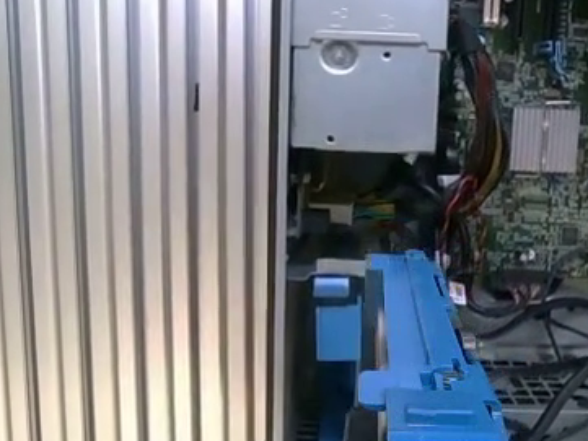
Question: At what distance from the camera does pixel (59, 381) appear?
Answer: 19.2 inches

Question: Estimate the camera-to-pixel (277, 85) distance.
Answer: 11.0 inches

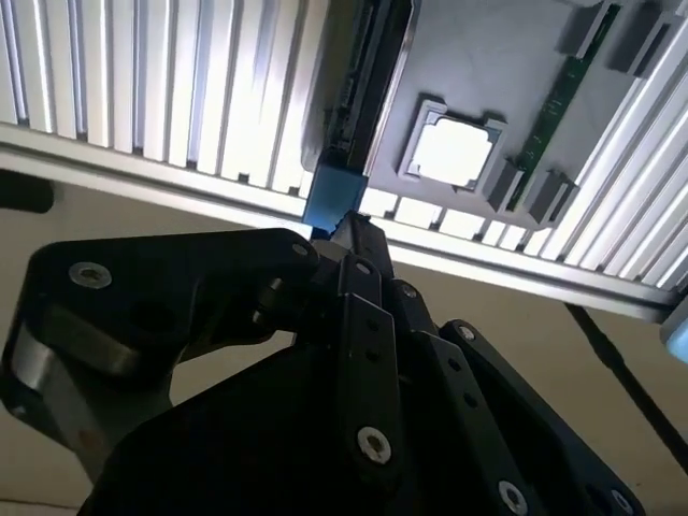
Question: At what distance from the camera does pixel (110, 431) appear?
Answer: 2.5 inches

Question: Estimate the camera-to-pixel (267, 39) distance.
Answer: 11.1 inches

